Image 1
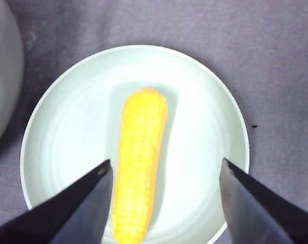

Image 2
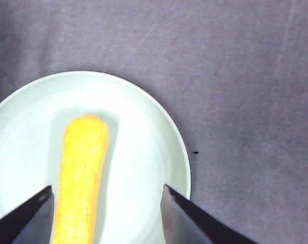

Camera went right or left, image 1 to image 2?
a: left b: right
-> b
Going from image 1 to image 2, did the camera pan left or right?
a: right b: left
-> a
